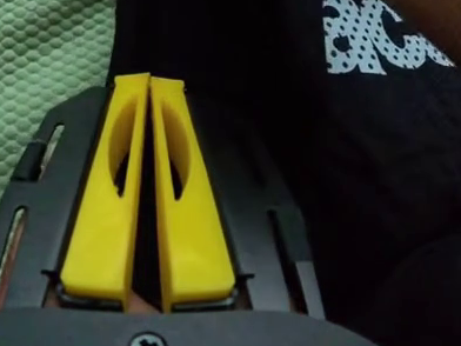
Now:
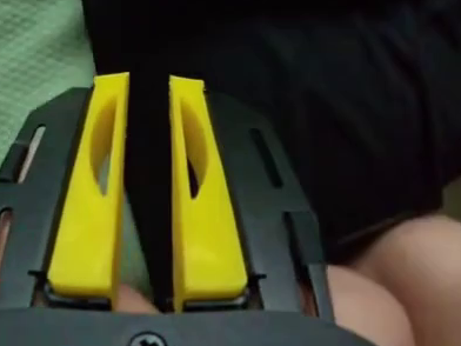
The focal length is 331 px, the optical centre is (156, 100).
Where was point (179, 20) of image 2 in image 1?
[177, 16]
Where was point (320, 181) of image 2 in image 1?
[343, 237]
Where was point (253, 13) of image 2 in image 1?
[271, 18]
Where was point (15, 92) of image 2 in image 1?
out of view
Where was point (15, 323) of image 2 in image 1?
on the gripper
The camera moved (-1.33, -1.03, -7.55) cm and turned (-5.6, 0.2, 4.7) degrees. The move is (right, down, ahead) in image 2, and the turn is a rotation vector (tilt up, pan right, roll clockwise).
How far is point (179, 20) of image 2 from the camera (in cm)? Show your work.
Same point in image 1: (177, 16)
Lens distortion: small
Without the rotation = (177, 16) rotated by (5.6, -0.2, -4.7) degrees = (168, -21)
Disparity in y = -21 - 20 = -41 px
Pixels from centre = -21 - 100 = -121 px
Depth = (focal length * move down - pixels from centre * move ahead) / disparity = (331 * (-1.03) - (-121) * (-7.55)) / (-41) = (-340.93 - 913.55) / (-41) = -1254.48 / (-41) = 30.6 cm
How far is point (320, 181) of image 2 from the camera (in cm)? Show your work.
Same point in image 1: (343, 237)
Lens distortion: too large to triangulate
Depth by eye: about 31.2 cm
